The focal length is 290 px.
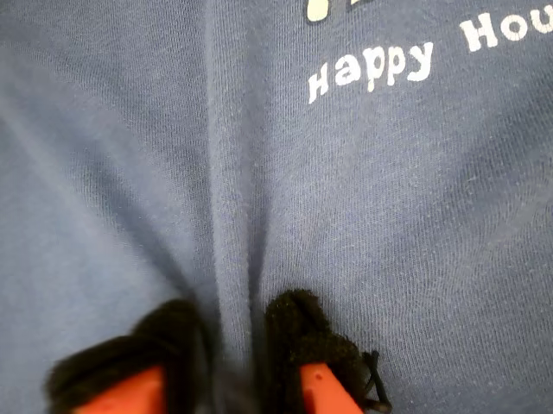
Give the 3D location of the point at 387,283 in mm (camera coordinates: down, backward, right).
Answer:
(24, -93, 43)

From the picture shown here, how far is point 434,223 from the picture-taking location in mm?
90

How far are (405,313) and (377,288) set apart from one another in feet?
0.038

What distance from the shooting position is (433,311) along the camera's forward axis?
9.2cm

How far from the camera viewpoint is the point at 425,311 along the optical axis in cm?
9.2

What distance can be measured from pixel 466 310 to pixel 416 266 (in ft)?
0.068

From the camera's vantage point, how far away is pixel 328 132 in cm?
9.2

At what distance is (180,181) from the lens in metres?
0.100

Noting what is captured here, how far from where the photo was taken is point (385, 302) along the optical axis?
93 mm

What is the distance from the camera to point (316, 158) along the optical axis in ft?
0.302

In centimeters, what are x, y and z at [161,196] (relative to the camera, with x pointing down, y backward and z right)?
(-0.4, -10.2, -3.2)

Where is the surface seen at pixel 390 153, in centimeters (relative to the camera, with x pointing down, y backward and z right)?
(-1.6, -8.9, 4.2)

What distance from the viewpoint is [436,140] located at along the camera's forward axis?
87mm

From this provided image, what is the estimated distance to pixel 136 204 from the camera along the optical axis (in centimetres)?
10.1

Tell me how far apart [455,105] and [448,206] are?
30mm
